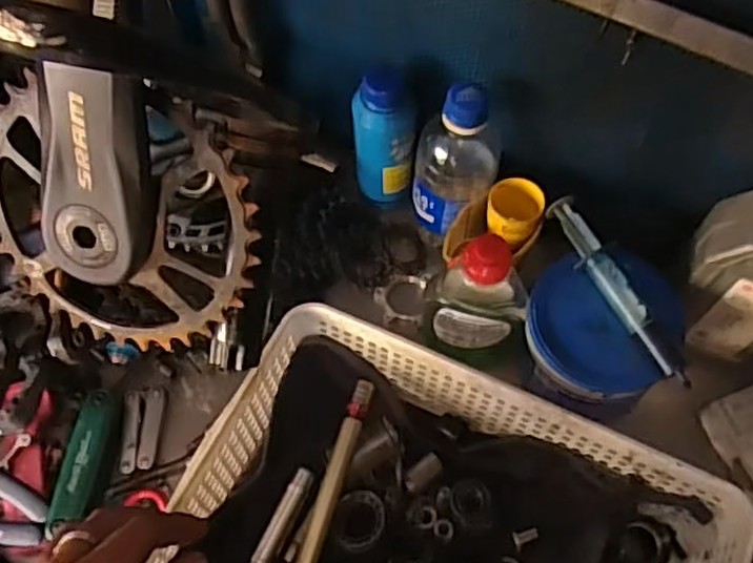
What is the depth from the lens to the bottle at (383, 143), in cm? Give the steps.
Edge pixels: (380, 65), (390, 204)
True size across the line of sight ≈ 11.0 cm
Size in pixels = √((390 − 380)² + (204 − 65)²) = 139 px
Focal length ≈ 730 px
Distance from the camera = focal length × true size / size in pixels = 730 × 11.0 / 139 = 57.8 cm
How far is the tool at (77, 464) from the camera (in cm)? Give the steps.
Edge pixels: (98, 390), (56, 531)
True size across the line of sight ≈ 10.3 cm
Size in pixels = √((98 − 56)² + (531 − 390)²) = 147 px
Distance from the camera = focal length × true size / size in pixels = 730 × 10.3 / 147 = 51.1 cm
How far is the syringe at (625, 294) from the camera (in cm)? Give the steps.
Edge pixels: (555, 202), (684, 385)
True size across the line of sight ≈ 15.2 cm
Size in pixels = √((684 − 555)² + (385 − 202)²) = 224 px
Distance from the camera = focal length × true size / size in pixels = 730 × 15.2 / 224 = 49.5 cm
